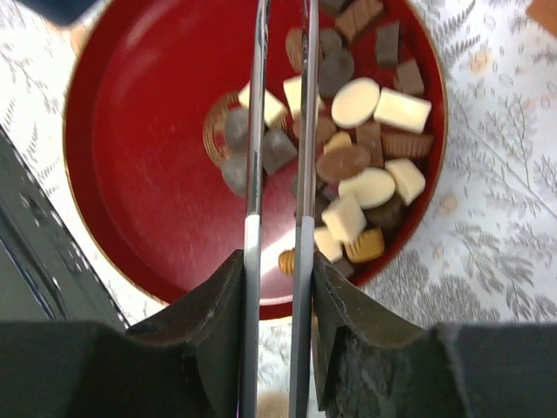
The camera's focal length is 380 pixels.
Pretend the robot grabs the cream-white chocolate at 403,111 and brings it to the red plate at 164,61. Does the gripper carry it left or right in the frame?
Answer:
Left.
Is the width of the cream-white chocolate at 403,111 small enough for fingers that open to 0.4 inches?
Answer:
No.
